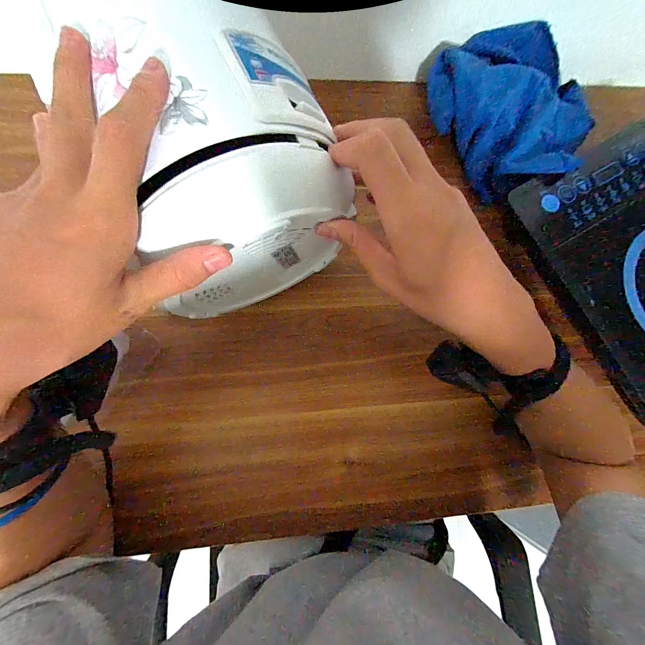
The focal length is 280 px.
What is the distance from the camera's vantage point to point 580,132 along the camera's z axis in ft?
1.234

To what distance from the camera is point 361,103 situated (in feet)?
1.360

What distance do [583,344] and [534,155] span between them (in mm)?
255

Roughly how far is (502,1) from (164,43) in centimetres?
78.0

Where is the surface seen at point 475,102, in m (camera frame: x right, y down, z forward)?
(0.205, -0.295, 0.371)

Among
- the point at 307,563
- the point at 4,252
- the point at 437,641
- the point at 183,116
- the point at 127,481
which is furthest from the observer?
the point at 307,563

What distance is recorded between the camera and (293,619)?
239 millimetres

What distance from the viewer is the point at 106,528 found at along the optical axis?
0.264 meters

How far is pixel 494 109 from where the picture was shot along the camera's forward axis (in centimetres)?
36.7

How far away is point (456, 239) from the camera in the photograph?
16.5 cm

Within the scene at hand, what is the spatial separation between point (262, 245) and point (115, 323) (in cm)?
10.2

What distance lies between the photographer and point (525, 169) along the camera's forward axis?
353 mm

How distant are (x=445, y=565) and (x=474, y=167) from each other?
597mm

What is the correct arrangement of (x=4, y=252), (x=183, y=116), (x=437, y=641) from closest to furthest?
(x=4, y=252) → (x=183, y=116) → (x=437, y=641)

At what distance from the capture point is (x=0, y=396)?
0.127 meters

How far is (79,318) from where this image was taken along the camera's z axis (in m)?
0.137

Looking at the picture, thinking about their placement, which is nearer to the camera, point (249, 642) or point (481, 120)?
point (249, 642)

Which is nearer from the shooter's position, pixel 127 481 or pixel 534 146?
pixel 127 481

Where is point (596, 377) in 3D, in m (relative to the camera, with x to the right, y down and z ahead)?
(0.359, 0.071, 0.361)

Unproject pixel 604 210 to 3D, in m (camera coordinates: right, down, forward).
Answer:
(0.353, -0.140, 0.346)

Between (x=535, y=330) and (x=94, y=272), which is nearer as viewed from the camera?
(x=94, y=272)

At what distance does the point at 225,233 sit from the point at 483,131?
0.401m

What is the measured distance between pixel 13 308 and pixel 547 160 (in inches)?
20.57
